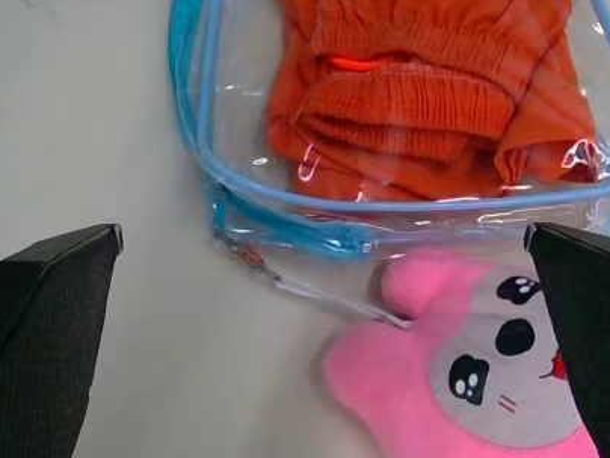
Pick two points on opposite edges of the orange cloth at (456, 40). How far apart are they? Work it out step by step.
Actual size ≈ 14.0 cm
Edges: (280, 67), (566, 24)
Apparent size = √((566 - 280)² + (67 - 24)²) = 289 px
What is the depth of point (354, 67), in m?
0.264
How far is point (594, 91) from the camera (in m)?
0.293
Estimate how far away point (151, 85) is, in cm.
29.3
